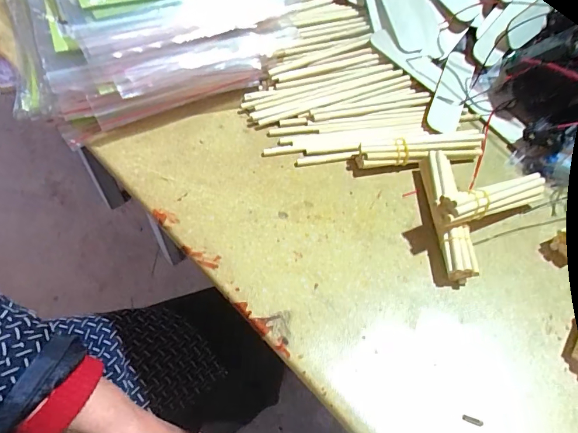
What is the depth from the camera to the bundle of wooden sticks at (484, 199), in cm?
26.7
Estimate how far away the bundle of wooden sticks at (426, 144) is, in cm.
30.9
